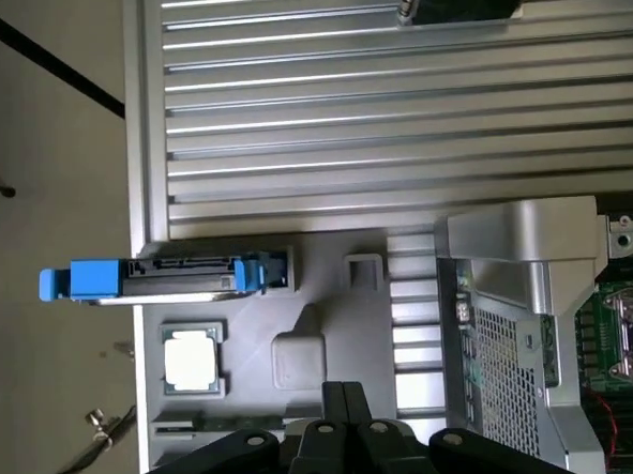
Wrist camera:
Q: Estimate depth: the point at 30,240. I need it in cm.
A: 124.1
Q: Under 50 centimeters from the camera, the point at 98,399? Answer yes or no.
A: no
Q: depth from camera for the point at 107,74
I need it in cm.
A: 125.8
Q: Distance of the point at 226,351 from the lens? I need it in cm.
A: 36.3
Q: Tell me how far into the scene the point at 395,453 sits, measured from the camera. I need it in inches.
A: 3.8
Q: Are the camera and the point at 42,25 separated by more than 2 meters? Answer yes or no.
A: no
